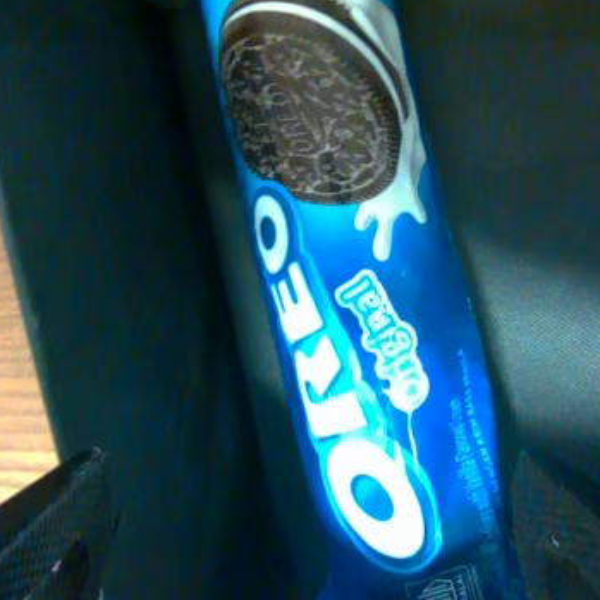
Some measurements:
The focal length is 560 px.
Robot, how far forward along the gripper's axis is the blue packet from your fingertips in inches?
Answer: 1.5
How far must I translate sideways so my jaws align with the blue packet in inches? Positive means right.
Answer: 0.4
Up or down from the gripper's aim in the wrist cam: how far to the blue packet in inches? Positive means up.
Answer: 1.1
